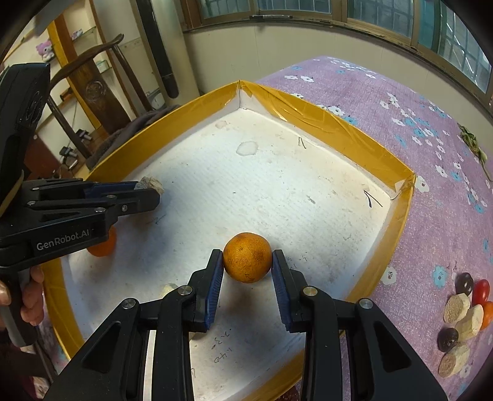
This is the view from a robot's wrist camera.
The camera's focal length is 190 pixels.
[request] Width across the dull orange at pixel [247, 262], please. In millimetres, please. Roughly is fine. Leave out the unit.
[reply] 30
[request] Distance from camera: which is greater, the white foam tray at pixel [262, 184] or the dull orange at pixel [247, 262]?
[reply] white foam tray
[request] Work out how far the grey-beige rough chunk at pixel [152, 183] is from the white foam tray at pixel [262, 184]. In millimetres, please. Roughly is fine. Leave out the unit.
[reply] 99
